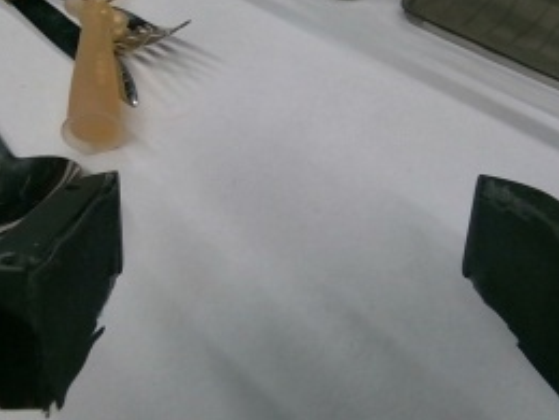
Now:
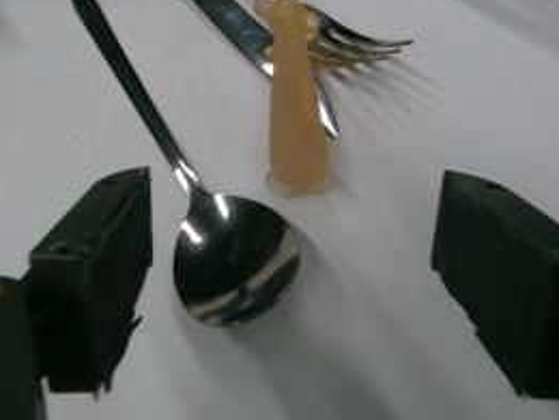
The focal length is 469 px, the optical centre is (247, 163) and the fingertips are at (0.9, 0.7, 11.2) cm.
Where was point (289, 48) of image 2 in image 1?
[91, 33]
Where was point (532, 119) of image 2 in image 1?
[294, 80]
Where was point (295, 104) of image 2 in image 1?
[90, 72]
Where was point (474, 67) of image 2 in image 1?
[253, 47]
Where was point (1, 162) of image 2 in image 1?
out of view
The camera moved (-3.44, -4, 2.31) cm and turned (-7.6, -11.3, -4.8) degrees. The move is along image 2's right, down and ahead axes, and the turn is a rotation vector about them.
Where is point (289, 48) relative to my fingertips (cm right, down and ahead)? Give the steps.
In image 1: (91, 33)
Lens distortion: small
Without the rotation = (91, 33) rotated by (7.6, 11.3, 4.8) degrees = (198, -39)
Parallax in x = 198 - 289 = -91 px
Pixels from centre = 198 - 247 = -49 px
Depth = (focal length · move right - pixels from centre · move ahead) / parallax = (469 · (-3.44) - (-49) · 2.31) / (-91) = (-1613.36 - (-113.19)) / (-91) = -1500.17 / (-91) = 16.5 cm
Right of the camera = (x - centre x) · depth / focal length = (289 - 247) · 16.5 / 469 = 1.5 cm
Down from the camera = (y - centre y) · depth / focal length = (48 - 163) · 16.5 / 469 = -4.0 cm
From the fingertips = (right, down, depth) - fingertips = (1.5, -4.0, 16.5) - (0.9, 0.7, 11.2) = (0.6, -4.7, 5.3) cm
Is that point where the fingertips would close? no
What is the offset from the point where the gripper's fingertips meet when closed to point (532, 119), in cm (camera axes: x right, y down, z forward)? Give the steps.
In image 1: (294, 80)
Lens distortion: small
Without the rotation = (294, 80) rotated by (7.6, 11.3, 4.8) degrees = (404, 17)
Parallax in x = 404 - 532 = -128 px
Pixels from centre = 404 - 247 = 157 px
Depth = (focal length · move right - pixels from centre · move ahead) / parallax = (469 · (-3.44) - 157 · 2.31) / (-128) = (-1613.36 - 362.67) / (-128) = -1976.03 / (-128) = 15.4 cm
Right of the camera = (x - centre x) · depth / focal length = (532 - 247) · 15.4 / 469 = 9.4 cm
Down from the camera = (y - centre y) · depth / focal length = (119 - 163) · 15.4 / 469 = -1.4 cm
From the fingertips = (right, down, depth) - fingertips = (9.4, -1.4, 15.4) - (0.9, 0.7, 11.2) = (8.5, -2.1, 4.2) cm
Is that point where the fingertips would close? no
